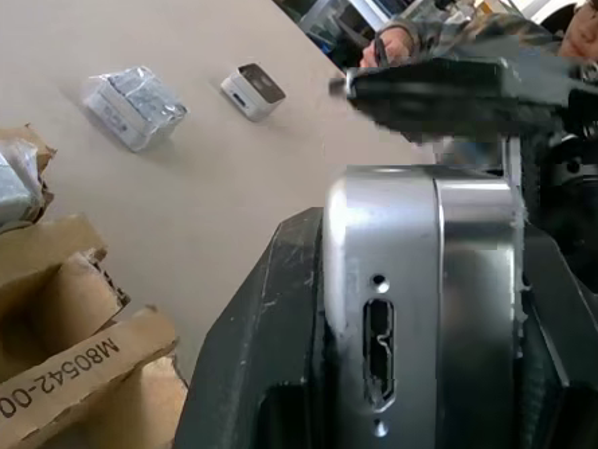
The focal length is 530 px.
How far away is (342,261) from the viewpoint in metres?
0.07

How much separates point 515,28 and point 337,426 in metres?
1.17

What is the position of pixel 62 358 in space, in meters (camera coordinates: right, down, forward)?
(-0.071, 0.040, 0.168)

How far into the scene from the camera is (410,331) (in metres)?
0.06

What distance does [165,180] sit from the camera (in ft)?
1.01

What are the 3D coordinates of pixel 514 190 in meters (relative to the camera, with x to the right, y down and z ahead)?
(0.029, -0.005, 0.069)

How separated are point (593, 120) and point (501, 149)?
0.02m

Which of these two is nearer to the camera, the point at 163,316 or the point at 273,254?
the point at 273,254

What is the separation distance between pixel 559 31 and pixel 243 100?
35.28 inches

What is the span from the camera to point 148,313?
0.20 metres

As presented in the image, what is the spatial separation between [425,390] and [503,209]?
2.4cm

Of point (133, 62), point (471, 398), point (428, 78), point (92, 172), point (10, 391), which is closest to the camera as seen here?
point (471, 398)

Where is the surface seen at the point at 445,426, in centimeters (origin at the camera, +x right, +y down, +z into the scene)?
(1.7, 2.4, 6.3)

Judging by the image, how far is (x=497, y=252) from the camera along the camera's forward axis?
0.06 metres

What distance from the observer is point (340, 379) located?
0.211ft

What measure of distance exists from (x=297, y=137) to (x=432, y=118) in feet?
1.19

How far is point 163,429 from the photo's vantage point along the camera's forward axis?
185 mm

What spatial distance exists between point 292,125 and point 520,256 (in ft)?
1.34

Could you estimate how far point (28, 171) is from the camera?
18.4 centimetres

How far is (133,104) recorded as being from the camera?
0.963 feet

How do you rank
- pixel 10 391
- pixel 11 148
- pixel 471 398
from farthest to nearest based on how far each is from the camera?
pixel 11 148 > pixel 10 391 > pixel 471 398

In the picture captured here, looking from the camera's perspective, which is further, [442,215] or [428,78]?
[428,78]
